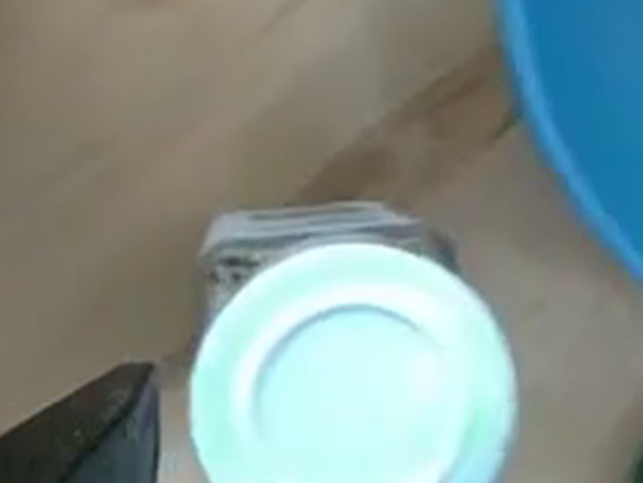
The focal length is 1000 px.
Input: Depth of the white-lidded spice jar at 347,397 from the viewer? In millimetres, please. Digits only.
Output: 136
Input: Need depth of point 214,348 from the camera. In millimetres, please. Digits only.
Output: 136
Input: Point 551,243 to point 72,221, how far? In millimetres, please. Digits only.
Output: 115
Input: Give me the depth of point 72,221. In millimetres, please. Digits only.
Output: 236
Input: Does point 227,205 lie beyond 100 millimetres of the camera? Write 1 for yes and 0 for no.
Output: 1
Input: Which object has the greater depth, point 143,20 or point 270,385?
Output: point 143,20
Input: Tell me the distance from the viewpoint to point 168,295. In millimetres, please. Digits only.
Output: 240
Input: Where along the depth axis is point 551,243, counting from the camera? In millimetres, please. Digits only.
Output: 245
